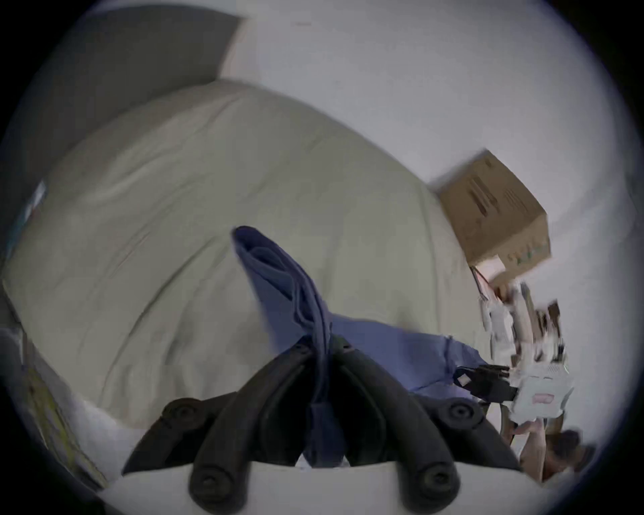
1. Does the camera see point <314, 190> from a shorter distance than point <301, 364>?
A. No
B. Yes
A. No
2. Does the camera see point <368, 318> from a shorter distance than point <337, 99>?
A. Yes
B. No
A. Yes
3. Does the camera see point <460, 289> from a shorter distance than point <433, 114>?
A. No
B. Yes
B. Yes
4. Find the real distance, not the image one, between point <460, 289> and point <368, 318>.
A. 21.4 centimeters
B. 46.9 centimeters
B. 46.9 centimeters
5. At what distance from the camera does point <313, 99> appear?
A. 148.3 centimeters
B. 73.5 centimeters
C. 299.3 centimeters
B. 73.5 centimeters
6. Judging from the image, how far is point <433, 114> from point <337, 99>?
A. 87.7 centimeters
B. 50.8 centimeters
B. 50.8 centimeters
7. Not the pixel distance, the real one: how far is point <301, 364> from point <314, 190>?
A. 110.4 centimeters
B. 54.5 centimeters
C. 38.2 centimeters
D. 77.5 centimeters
C. 38.2 centimeters
